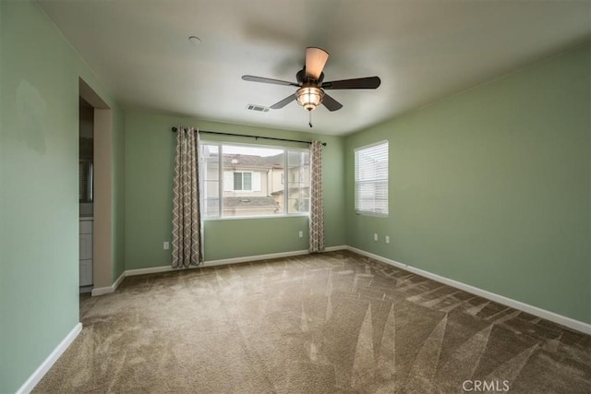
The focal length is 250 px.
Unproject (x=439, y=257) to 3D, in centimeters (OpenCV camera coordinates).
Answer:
(204, 86, 348)

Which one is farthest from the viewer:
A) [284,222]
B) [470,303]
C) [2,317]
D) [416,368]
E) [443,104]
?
[284,222]

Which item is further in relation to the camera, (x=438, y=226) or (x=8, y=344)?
(x=438, y=226)

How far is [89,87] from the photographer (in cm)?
251

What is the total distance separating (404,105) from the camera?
11.9 feet

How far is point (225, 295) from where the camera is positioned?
9.98ft

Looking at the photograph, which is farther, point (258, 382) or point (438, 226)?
point (438, 226)

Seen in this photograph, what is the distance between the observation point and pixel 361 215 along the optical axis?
5.04 meters

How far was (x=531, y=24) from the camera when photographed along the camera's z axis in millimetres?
1900

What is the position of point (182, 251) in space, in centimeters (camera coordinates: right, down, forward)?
(-185, 89, 402)

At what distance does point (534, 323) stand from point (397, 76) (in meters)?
2.82

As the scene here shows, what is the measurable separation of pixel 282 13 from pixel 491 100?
2.60 metres

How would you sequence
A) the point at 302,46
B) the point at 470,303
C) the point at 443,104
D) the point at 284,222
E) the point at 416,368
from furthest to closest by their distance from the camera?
the point at 284,222
the point at 443,104
the point at 470,303
the point at 302,46
the point at 416,368

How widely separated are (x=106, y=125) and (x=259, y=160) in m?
2.36

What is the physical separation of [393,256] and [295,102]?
3013mm

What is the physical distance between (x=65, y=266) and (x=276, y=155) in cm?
355

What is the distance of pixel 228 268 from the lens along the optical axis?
4.17m

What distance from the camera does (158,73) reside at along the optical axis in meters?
2.65

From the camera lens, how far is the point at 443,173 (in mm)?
3424

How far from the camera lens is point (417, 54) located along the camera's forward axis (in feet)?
7.60

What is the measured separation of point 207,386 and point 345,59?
288cm

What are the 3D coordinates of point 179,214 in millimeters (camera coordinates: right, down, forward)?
(-1885, 285, 3992)

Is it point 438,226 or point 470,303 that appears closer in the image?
point 470,303
